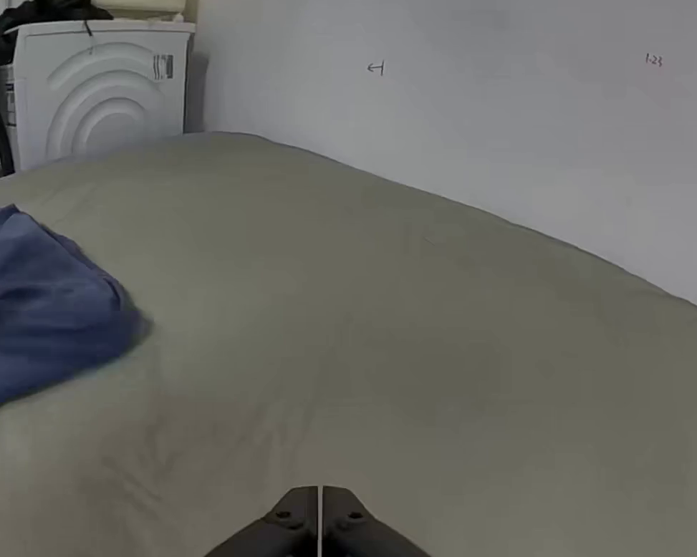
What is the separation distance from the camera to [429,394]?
32.2 cm

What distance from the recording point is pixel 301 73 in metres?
1.080

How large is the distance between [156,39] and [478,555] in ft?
4.345

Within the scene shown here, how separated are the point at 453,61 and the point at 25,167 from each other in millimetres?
1065

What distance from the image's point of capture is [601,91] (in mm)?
730

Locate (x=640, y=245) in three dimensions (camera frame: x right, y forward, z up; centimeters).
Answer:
(66.8, 78.4, 8.9)

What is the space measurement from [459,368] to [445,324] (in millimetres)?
70

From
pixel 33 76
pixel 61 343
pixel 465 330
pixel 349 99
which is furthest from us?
pixel 349 99

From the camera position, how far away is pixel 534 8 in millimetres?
731

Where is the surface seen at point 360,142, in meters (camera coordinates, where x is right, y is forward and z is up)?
(0.035, 1.065, 0.369)

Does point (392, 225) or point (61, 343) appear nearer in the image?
point (61, 343)

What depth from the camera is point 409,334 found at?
15.48 inches

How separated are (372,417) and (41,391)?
25.2 centimetres

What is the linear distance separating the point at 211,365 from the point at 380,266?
273 mm

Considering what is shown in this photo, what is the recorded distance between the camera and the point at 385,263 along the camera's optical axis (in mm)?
529

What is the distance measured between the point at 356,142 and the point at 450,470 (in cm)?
95.8

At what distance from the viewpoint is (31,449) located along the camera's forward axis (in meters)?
0.196

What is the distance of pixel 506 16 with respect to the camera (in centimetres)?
77.1

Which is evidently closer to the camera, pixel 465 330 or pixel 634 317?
pixel 465 330

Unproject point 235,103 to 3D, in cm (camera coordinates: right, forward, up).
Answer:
(-36.3, 123.2, 58.1)

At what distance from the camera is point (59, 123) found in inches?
31.99

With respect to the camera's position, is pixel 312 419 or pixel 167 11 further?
pixel 167 11

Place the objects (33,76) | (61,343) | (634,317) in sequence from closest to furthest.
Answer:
(61,343) → (634,317) → (33,76)
